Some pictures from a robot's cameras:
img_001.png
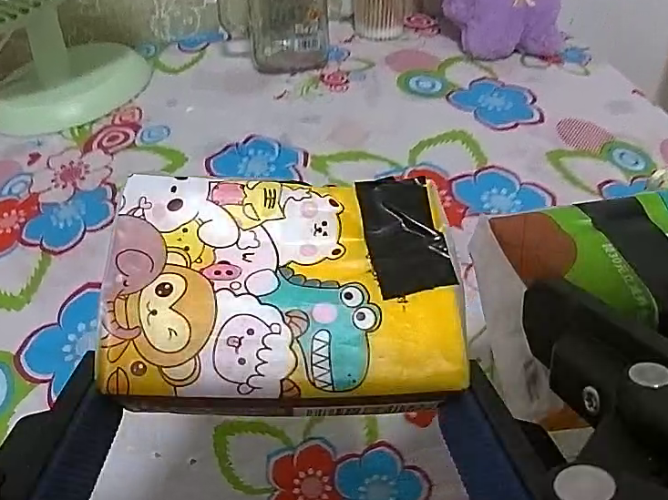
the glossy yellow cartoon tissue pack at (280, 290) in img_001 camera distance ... 11.0 centimetres
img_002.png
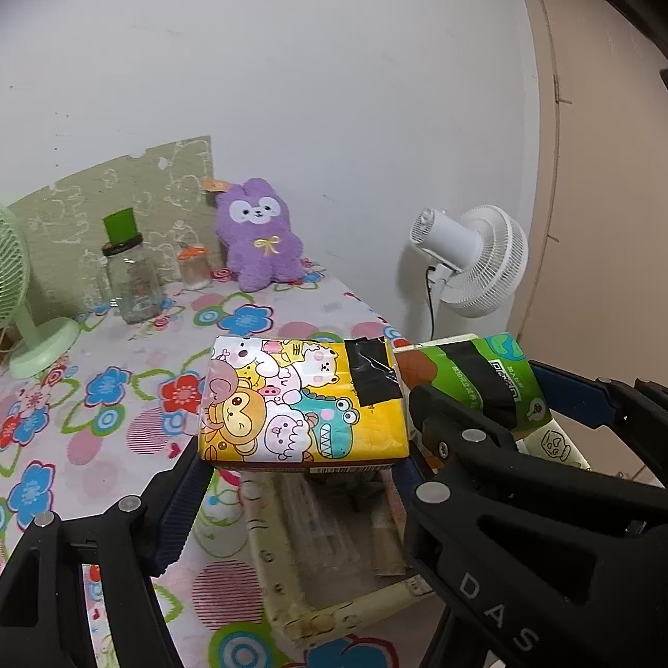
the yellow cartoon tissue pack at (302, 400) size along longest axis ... 7.3 centimetres
